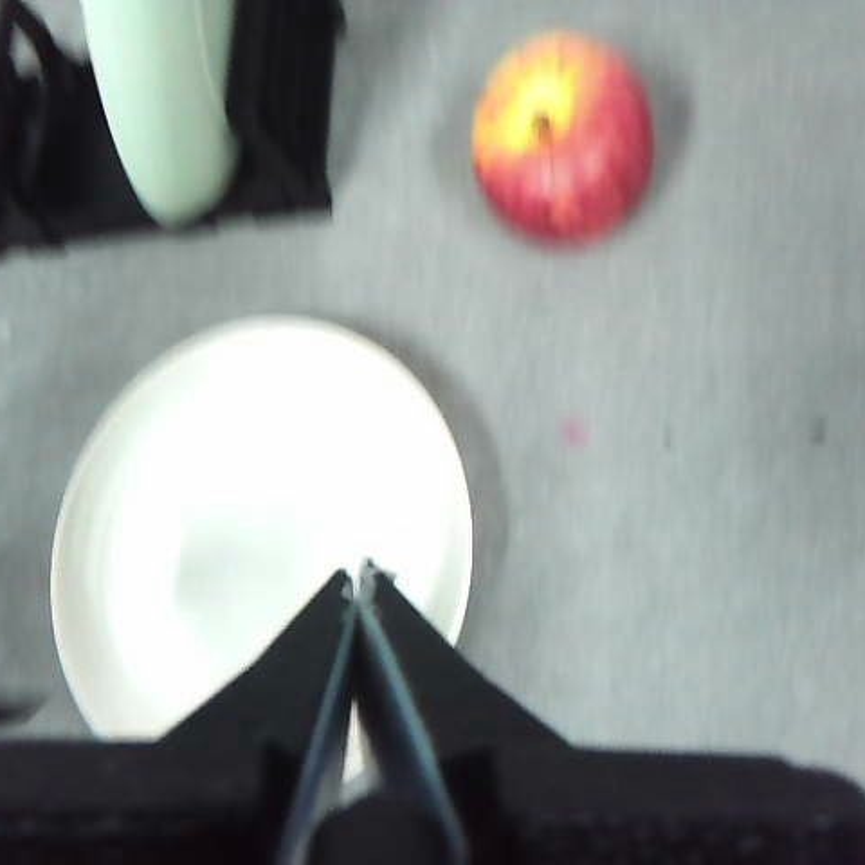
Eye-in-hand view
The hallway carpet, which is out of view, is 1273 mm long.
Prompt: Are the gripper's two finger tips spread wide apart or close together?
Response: Close together

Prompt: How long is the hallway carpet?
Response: 1273 mm

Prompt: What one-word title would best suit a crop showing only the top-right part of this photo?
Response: Apple

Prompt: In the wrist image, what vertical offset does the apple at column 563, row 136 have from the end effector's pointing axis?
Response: Move 6.4 cm up.

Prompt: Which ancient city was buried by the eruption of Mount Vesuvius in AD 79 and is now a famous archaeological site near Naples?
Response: The city was Pompeii.

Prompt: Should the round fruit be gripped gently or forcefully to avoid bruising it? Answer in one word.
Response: Gently

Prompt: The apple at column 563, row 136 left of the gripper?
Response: no

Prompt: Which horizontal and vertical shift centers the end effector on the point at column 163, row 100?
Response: 7.5 cm to the left and 7.7 cm up, roughly.

